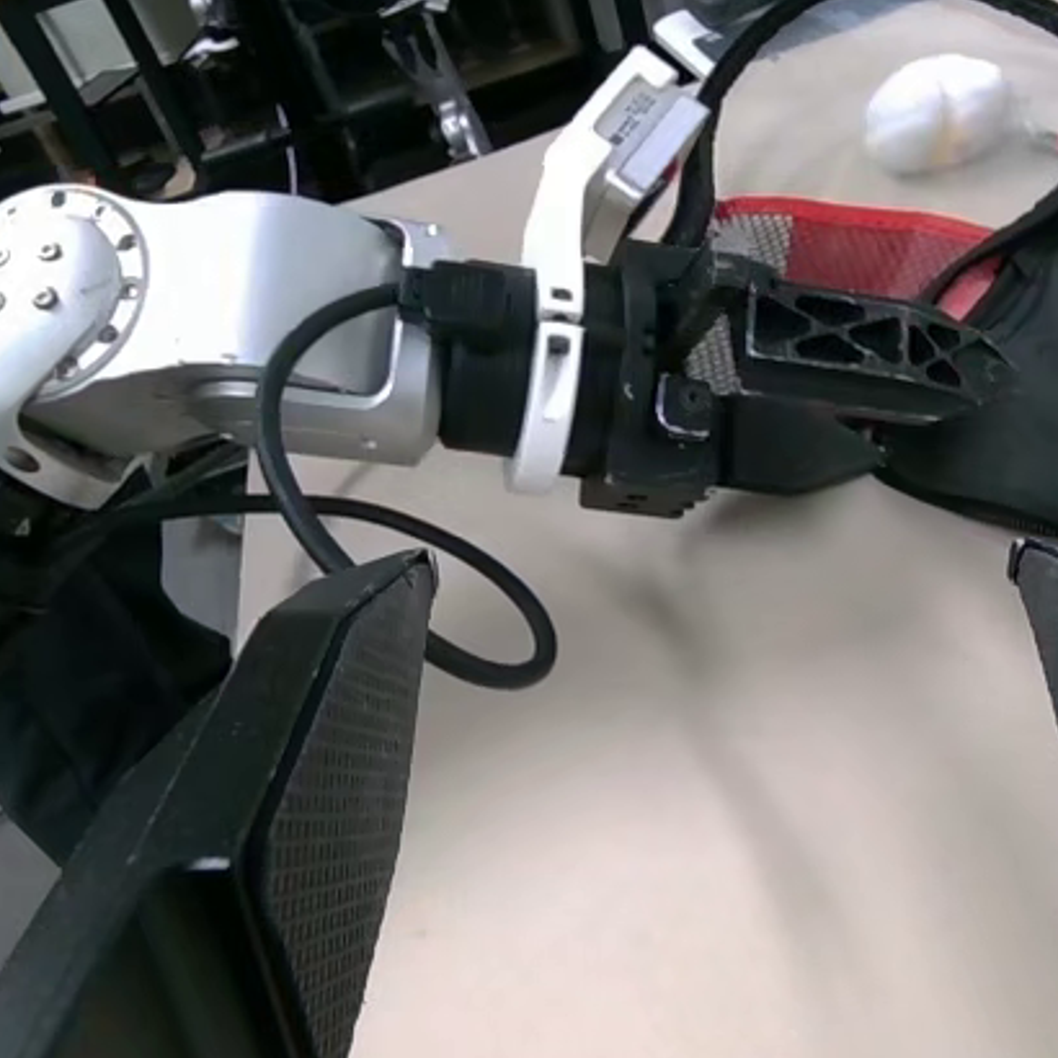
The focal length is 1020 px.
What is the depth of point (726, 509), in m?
0.328
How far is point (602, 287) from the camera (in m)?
0.244
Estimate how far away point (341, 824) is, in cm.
7.5
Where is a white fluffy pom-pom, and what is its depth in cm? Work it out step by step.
Position in the image: (938, 114)
Endpoints: (868, 114), (1010, 114)
Span in the image = 1010 − 868 = 142 px
Physical span ≈ 5.8 cm
Depth = focal length × physical span / span in the image = 1020 × 5.8 / 142 = 41.7 cm
